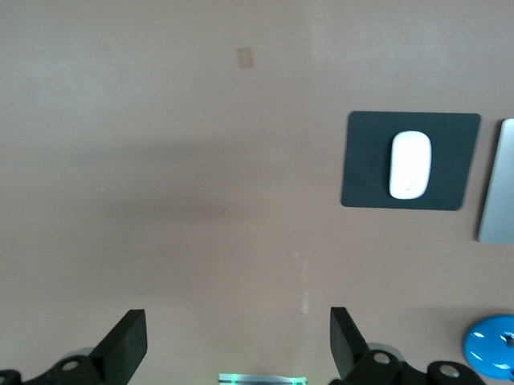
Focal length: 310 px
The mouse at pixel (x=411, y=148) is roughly 2.5 inches across.
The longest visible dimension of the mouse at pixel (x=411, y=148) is 4.4 inches.
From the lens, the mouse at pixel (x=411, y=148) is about 19.1 inches away.
